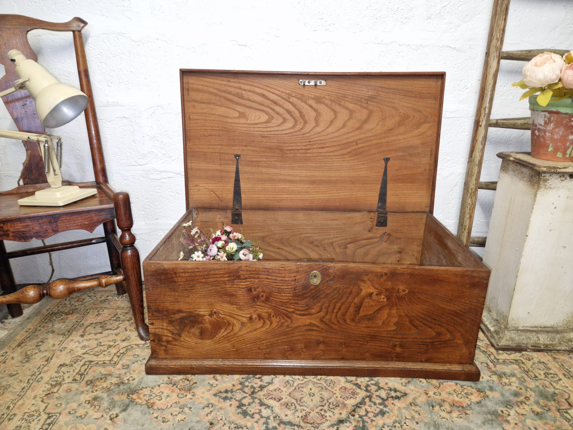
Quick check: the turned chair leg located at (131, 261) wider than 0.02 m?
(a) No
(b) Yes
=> b
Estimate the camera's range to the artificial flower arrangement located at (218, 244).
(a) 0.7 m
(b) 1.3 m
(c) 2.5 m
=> b
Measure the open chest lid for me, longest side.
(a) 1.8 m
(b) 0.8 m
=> b
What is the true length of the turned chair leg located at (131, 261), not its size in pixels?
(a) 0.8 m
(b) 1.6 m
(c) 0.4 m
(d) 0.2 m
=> c
